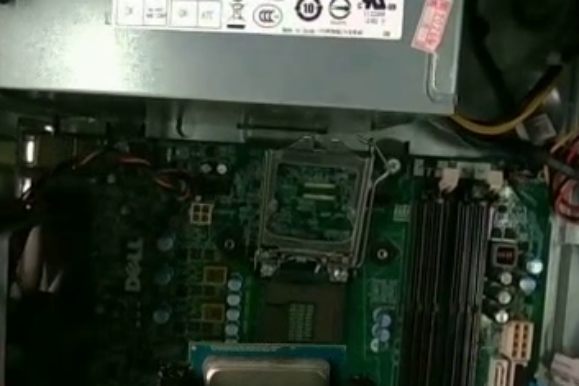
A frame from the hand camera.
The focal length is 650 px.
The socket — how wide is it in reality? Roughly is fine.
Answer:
About 5cm.
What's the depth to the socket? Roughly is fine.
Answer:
About 32cm.
